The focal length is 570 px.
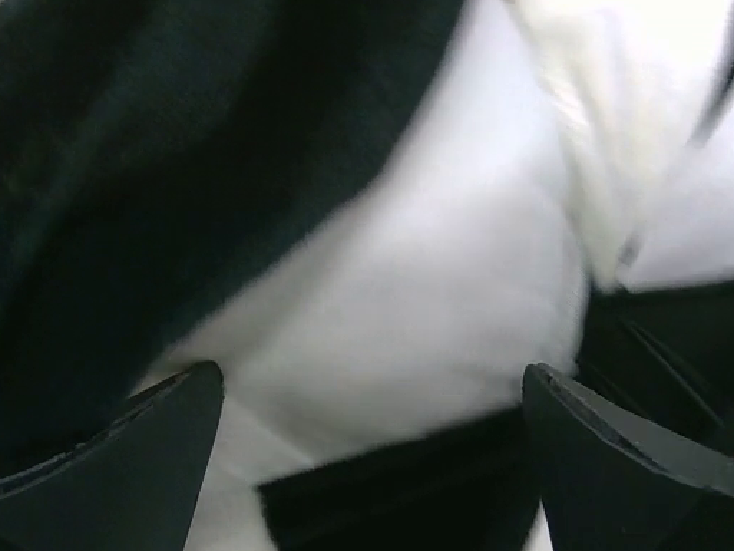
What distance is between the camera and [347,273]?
167 millimetres

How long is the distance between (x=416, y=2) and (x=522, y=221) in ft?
0.238

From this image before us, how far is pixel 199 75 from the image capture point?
142mm

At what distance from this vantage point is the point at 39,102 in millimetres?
134

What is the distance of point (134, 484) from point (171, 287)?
54 millimetres

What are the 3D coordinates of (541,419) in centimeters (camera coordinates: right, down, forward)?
(4.1, 3.4, 13.0)

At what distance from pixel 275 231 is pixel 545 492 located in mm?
93

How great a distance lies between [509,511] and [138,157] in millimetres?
157

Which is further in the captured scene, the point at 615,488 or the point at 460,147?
the point at 460,147

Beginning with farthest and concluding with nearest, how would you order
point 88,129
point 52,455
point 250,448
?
point 250,448 → point 88,129 → point 52,455

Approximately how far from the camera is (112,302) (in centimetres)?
13.9

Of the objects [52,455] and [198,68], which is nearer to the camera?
[52,455]

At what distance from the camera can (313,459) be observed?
0.174 m

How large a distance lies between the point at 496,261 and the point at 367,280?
0.044 m

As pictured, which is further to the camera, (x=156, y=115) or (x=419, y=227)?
(x=419, y=227)

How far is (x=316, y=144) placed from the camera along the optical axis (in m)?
0.153

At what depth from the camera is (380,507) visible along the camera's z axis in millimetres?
179

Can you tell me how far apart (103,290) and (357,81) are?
85 mm

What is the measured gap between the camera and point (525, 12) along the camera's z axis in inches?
7.08

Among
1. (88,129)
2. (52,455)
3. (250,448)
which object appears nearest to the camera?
(52,455)

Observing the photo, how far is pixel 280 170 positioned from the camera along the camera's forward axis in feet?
0.494

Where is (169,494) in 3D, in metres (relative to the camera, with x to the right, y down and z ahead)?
(-0.041, 0.046, 0.117)

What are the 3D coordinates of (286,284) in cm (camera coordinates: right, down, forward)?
(-2.3, 0.3, 16.0)
